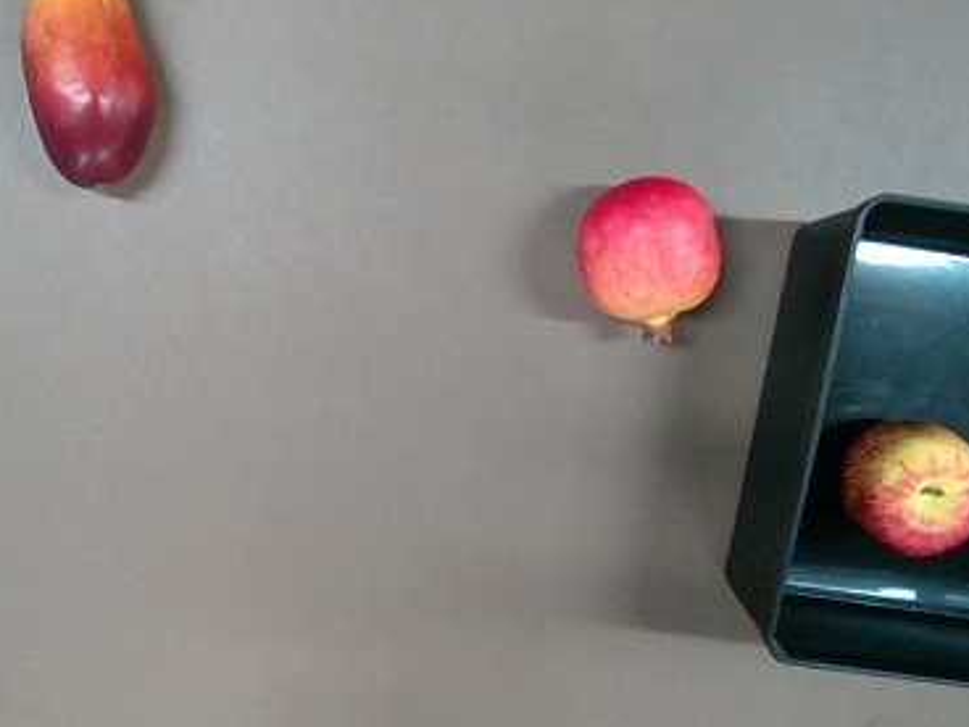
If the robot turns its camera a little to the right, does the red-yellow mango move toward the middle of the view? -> No.
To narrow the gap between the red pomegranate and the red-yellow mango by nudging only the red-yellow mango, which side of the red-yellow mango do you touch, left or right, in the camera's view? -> Left.
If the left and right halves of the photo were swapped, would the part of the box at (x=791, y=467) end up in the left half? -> Yes.
